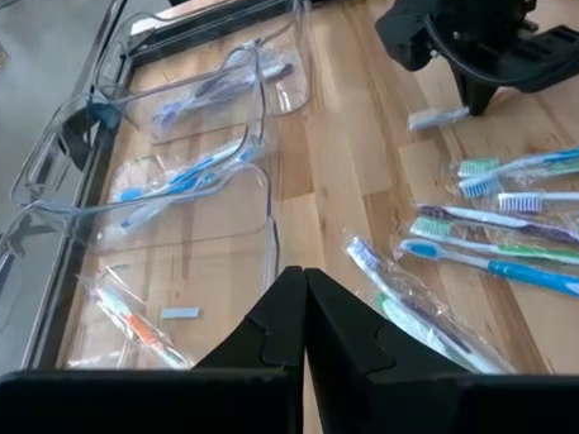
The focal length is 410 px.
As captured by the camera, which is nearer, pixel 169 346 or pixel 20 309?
pixel 169 346

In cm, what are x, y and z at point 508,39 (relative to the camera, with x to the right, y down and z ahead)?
(17.5, -14.2, 33.8)

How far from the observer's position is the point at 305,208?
405 millimetres

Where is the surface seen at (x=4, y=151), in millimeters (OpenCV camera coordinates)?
(-1905, -441, 2621)

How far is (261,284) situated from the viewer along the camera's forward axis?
0.368m

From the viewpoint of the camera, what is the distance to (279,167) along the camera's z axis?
45.0 centimetres

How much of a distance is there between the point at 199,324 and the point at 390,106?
301 millimetres

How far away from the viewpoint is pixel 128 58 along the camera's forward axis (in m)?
0.673

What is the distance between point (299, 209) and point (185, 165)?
0.560ft

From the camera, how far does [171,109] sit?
1.784ft

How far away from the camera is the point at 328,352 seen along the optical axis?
0.079 meters

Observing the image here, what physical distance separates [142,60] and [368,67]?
15.62 inches

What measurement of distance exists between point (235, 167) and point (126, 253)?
15.5 centimetres

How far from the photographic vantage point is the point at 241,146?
476 millimetres

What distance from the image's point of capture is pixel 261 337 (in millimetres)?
68

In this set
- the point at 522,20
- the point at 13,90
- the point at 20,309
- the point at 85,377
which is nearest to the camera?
the point at 85,377

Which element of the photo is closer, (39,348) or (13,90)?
(39,348)

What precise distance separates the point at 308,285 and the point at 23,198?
1.345ft

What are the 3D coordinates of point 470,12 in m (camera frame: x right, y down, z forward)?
(0.139, -0.158, 0.323)

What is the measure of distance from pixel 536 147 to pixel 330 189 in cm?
18.3

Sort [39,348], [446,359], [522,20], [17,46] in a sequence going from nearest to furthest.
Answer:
[446,359]
[522,20]
[39,348]
[17,46]

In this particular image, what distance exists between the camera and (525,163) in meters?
0.350

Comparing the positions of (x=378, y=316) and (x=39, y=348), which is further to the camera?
(x=39, y=348)
